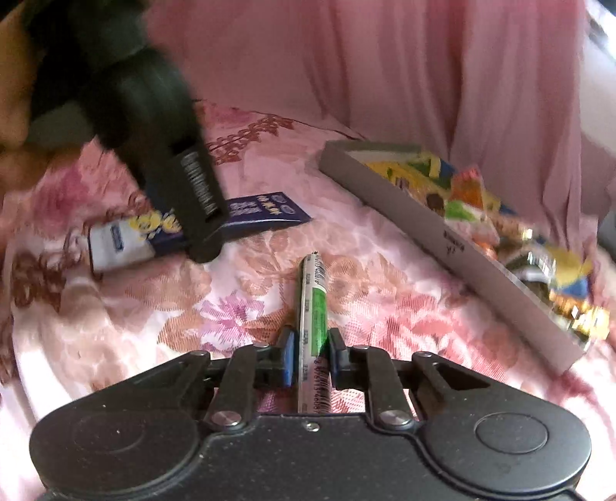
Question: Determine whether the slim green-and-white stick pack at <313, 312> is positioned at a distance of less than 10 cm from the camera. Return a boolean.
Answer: false

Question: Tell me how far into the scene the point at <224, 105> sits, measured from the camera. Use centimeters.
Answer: 38.1 cm

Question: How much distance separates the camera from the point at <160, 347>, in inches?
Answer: 5.2 in

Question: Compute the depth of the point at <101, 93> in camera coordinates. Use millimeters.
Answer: 60 mm

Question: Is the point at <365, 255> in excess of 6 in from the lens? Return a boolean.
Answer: true

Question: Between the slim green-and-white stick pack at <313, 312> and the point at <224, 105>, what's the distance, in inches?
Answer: 15.3 in

